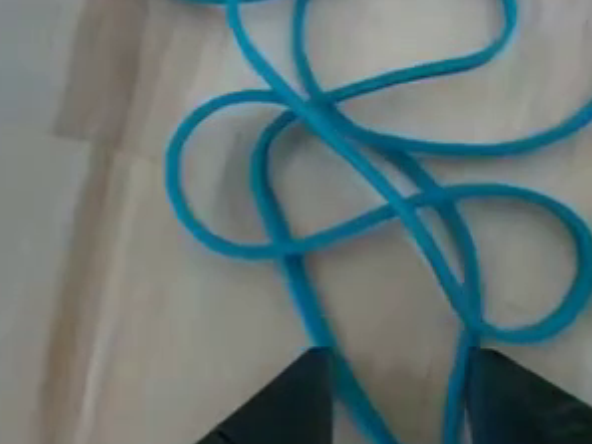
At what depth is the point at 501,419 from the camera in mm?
84

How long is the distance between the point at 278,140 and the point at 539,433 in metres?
0.059

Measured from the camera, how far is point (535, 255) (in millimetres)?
104

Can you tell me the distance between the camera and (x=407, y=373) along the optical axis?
0.103 meters

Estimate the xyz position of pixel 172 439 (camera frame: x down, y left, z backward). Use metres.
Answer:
(0.035, 0.020, -0.102)

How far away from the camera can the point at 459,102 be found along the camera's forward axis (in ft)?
0.346

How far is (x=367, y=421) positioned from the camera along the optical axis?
0.333 ft

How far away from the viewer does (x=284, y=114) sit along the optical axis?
0.344ft

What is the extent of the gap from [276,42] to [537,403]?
0.067 meters

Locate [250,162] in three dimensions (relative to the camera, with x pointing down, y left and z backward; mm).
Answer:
(-9, 7, -104)

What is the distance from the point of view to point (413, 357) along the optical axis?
0.103 meters

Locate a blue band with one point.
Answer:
(377,200)

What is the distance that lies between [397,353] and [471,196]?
0.028m

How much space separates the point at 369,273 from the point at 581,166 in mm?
39

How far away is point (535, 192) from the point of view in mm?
103
